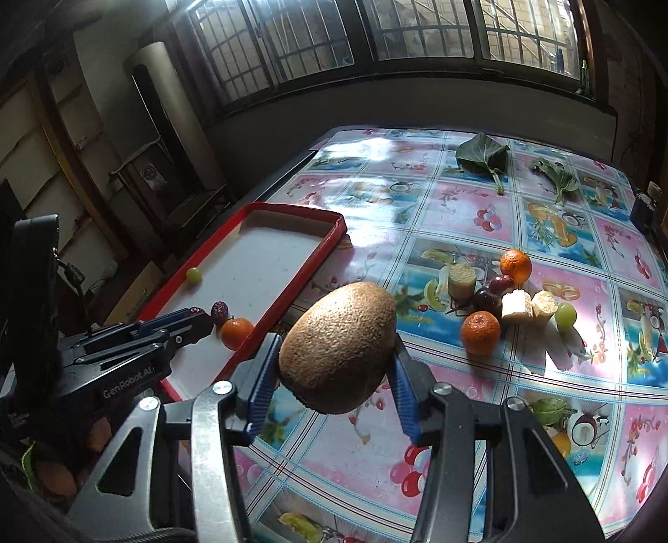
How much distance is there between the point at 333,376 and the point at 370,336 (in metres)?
0.02

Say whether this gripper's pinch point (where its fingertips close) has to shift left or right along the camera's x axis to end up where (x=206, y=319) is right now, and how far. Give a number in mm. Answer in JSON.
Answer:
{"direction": "left", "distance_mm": 100}

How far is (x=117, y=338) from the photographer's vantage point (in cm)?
15.0

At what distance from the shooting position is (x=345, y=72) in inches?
43.92

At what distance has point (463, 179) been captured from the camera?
1.208 feet

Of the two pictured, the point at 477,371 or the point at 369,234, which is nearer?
the point at 477,371

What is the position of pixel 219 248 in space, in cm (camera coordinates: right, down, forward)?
(-18.4, -4.5, 39.5)

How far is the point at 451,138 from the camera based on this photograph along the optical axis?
454 mm

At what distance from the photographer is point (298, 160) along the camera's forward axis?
582 millimetres

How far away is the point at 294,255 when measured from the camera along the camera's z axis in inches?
13.30

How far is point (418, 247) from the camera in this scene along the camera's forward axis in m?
0.29

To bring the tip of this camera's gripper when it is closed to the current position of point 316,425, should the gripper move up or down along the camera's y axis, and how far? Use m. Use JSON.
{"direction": "down", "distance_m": 0.088}

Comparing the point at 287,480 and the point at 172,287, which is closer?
the point at 287,480

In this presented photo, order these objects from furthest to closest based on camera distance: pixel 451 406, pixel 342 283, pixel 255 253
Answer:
pixel 255 253, pixel 342 283, pixel 451 406

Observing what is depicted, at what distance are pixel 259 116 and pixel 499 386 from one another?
1.84m

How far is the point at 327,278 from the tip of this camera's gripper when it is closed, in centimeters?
17.3

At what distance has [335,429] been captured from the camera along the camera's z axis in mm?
182

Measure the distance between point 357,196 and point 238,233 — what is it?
0.21 meters

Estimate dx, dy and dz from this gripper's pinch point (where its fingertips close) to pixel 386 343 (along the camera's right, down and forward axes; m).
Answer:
(0.021, -0.009, -0.030)

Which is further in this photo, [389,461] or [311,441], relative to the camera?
[311,441]

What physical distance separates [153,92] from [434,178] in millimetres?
1896

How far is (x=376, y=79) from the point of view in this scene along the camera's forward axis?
3.291ft

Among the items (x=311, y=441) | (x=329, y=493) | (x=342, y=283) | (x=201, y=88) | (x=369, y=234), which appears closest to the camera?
(x=329, y=493)

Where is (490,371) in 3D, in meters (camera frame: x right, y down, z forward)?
(0.135, 0.081, 0.177)

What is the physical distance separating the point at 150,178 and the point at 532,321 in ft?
6.10

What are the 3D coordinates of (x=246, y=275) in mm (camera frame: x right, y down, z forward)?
(-115, 1, 336)

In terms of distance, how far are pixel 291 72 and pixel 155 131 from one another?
1.04 metres
